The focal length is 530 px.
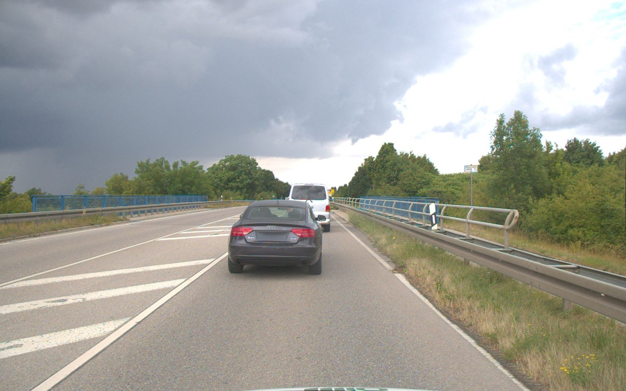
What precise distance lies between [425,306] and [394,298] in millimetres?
662

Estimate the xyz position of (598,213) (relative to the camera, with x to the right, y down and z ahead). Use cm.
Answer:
(777, 56, 1459)

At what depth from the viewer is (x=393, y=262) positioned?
12.2 meters

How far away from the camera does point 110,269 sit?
10535mm

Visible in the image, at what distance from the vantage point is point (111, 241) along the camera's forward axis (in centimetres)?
1653

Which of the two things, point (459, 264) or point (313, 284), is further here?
point (459, 264)

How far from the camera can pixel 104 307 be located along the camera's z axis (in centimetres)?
711

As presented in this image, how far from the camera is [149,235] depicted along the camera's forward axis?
19051mm

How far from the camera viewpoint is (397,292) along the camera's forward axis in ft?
27.8

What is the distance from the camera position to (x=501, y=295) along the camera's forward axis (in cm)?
690

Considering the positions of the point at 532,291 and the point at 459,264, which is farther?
the point at 459,264

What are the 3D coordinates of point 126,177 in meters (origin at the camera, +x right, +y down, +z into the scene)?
(-19.48, -1.42, 53.49)

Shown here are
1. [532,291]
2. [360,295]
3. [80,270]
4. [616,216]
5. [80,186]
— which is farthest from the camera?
[80,186]

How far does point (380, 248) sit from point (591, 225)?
6.44 metres

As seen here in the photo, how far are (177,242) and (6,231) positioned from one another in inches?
228

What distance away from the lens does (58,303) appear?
24.1 feet

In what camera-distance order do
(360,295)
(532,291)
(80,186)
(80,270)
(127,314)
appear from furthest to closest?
1. (80,186)
2. (80,270)
3. (360,295)
4. (532,291)
5. (127,314)

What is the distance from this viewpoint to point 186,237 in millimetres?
18441

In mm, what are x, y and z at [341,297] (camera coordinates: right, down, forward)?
(353, 1525, 7961)

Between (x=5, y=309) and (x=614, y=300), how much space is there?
7.11 meters

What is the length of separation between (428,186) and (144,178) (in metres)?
29.8

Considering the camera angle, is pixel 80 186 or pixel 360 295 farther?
pixel 80 186

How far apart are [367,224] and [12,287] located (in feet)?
51.3
